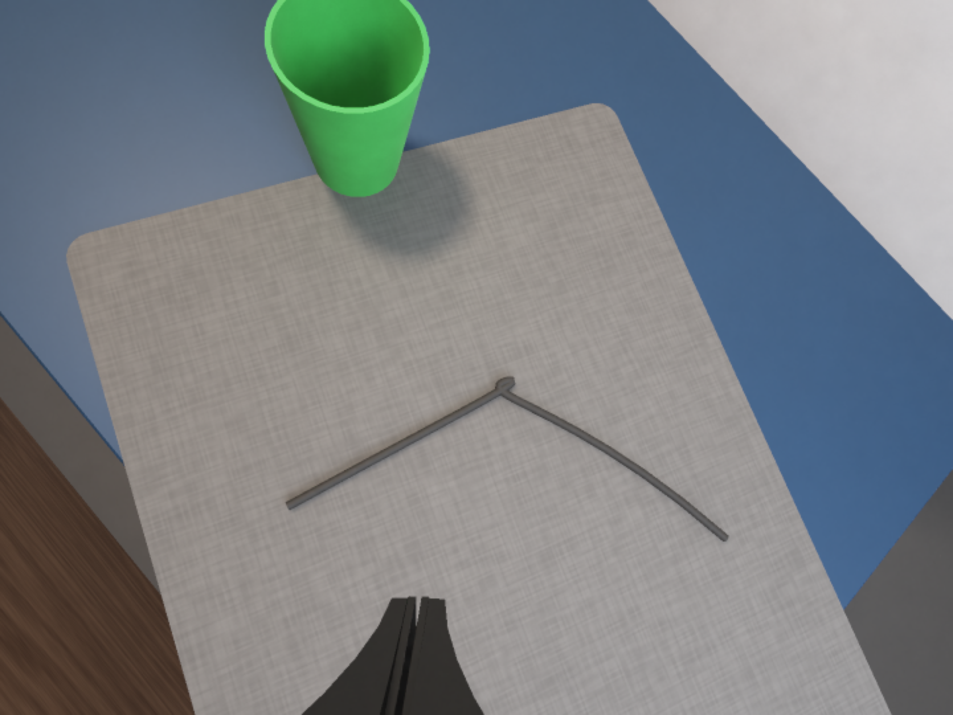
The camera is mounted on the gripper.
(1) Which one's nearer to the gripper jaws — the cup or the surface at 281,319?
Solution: the surface at 281,319
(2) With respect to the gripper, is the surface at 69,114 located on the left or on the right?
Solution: left
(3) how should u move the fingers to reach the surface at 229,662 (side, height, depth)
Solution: left by 13.4 centimetres, down by 17.4 centimetres and forward by 20.1 centimetres
